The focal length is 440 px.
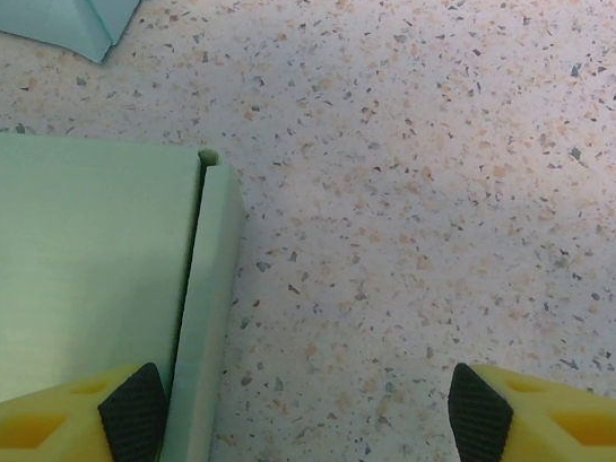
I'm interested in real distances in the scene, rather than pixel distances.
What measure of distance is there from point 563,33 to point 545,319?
103mm

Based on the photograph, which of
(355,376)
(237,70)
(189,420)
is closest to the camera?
(189,420)

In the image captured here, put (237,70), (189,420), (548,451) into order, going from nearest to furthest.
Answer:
1. (548,451)
2. (189,420)
3. (237,70)

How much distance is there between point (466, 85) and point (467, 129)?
0.02 m

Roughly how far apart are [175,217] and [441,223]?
8.4 centimetres

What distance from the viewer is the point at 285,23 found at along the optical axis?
15.9cm

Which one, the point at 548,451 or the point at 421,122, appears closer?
the point at 548,451

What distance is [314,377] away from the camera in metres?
0.13

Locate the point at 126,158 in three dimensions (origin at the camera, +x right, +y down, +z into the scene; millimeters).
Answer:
(-44, -18, 106)

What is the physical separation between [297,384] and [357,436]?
23 millimetres

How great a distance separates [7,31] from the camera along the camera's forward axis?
0.508 ft

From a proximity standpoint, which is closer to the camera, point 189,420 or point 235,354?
point 189,420

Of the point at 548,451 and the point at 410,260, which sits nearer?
the point at 548,451

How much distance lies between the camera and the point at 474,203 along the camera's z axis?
145mm

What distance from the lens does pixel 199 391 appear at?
100 mm

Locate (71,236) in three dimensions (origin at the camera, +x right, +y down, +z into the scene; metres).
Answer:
(-0.055, 0.001, 0.101)

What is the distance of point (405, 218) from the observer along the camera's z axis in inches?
5.65

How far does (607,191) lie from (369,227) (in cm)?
8.0

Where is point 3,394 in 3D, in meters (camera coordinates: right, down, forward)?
(-0.066, 0.036, 0.094)

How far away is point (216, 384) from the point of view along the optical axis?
0.405ft

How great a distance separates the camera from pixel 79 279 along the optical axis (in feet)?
0.33

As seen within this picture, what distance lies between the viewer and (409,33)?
0.521 feet
